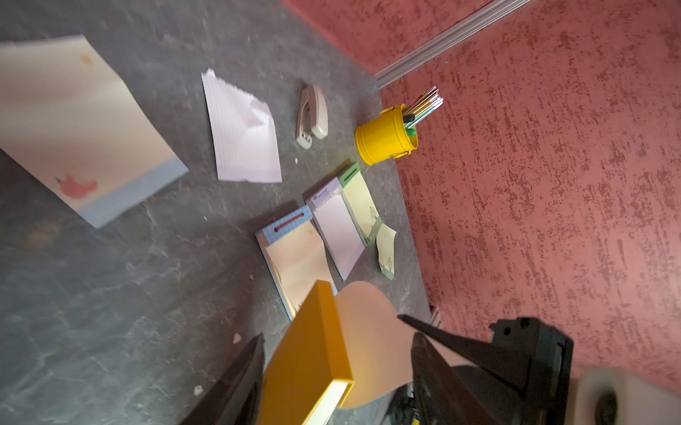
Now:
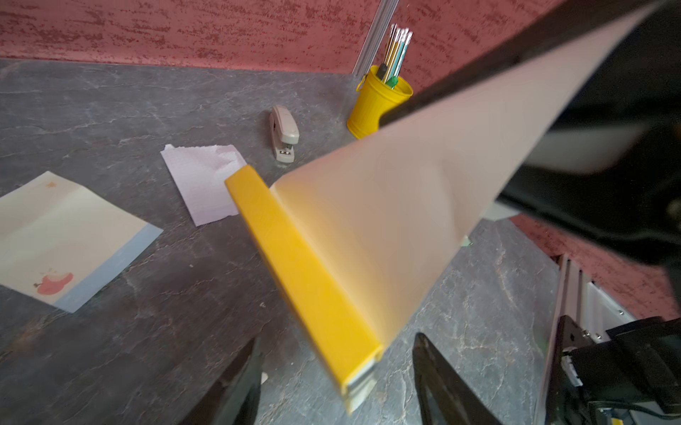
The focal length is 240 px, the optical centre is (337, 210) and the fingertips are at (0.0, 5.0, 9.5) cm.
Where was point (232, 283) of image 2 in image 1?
[233, 248]
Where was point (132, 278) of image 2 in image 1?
[152, 210]
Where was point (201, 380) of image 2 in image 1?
[192, 326]
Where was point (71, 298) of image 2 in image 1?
[93, 210]
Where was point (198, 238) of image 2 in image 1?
[216, 192]
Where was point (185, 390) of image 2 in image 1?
[178, 332]
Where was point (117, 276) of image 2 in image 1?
[138, 202]
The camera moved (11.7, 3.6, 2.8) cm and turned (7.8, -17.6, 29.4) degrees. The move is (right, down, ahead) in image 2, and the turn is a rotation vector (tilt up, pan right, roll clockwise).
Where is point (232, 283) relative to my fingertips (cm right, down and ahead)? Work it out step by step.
In image 1: (233, 248)
Lens distortion: small
Corrected for the turn = (233, 248) rotated by (-7.8, 17.6, -29.4) degrees = (346, 305)
Shift in x = 346 − 232 = 114 px
Pixels from centre = 346 − 337 = 9 px
Depth = (focal length × move right − pixels from centre × move ahead) / shift = (240 × 11.7 − 9 × 2.8) / 114 = (2808 − 25.2) / 114 = 2782.8 / 114 = 24.4 cm
Right of the camera ≈ -10.8 cm
Down from the camera ≈ 6.9 cm
Offset = (right, down, depth) − fingertips = (-10.8, 6.9, 24.4) − (0.0, 5.0, 9.5) = (-10.8, 1.9, 14.9) cm
If I closed now, would that point be between the fingertips? no
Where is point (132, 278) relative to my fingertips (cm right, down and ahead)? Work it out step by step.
In image 1: (152, 210)
Lens distortion: small
Corrected for the turn = (152, 210) rotated by (-7.8, 17.6, -29.4) degrees = (271, 302)
Shift in x = 271 − 132 = 139 px
Pixels from centre = 271 − 337 = -66 px
Depth = (focal length × move right − pixels from centre × move ahead) / shift = (240 × 11.7 − (-66) × 2.8) / 139 = (2808 − (-184.8)) / 139 = 2992.8 / 139 = 21.5 cm
Right of the camera ≈ -18.4 cm
Down from the camera ≈ 5.8 cm
Offset = (right, down, depth) − fingertips = (-18.4, 5.8, 21.5) − (0.0, 5.0, 9.5) = (-18.4, 0.8, 12.0) cm
If I closed now, would that point be between the fingertips? no
